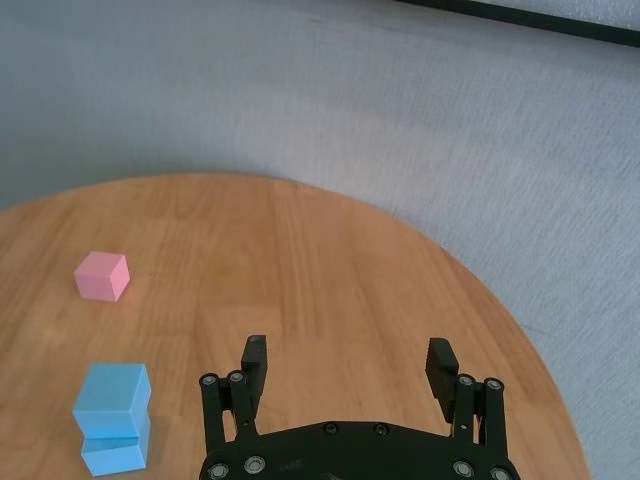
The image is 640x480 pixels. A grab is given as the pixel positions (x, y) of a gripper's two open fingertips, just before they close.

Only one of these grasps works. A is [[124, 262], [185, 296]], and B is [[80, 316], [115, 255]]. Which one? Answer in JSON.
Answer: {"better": "B", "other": "slips"}

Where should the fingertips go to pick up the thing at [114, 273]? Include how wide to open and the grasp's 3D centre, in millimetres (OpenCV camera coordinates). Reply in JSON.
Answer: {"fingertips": [[64, 285], [133, 299]], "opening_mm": 64, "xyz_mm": [-192, 44, 341]}

